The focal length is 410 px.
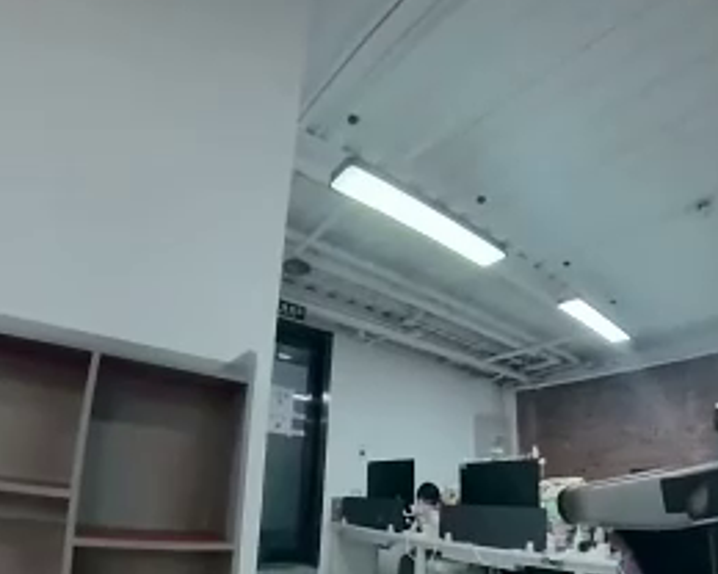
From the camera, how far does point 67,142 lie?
2.357 feet

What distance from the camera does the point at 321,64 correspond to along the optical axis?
6.021 ft

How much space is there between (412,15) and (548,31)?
1.867 feet

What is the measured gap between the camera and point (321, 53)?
5.859 ft

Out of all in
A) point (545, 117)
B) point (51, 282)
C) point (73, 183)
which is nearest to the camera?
point (51, 282)

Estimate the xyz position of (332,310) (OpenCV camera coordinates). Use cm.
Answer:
(-23.3, 20.6, 373.0)

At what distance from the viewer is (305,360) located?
391.0 centimetres

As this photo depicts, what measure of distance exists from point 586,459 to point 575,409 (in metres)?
0.616

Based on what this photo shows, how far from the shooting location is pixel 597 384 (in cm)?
456.4

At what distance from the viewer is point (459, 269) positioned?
333.6 cm

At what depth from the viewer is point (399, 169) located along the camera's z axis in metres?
2.306

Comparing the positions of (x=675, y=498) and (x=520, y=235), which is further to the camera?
(x=520, y=235)

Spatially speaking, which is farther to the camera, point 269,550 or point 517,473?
point 269,550

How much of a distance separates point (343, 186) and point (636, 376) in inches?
165.31

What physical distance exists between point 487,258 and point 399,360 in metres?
2.242

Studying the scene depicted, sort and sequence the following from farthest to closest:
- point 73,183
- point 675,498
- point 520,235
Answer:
point 520,235 → point 73,183 → point 675,498

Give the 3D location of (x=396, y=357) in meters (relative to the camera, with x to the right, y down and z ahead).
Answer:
(0.411, 0.750, 4.436)

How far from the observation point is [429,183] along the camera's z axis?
2.523 meters

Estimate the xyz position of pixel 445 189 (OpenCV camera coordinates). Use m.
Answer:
(0.528, -0.601, 2.562)

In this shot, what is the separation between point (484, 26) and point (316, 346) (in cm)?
306.4

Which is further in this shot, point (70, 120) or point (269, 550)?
point (269, 550)

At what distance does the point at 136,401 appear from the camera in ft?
2.116

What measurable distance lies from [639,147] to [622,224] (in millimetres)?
748
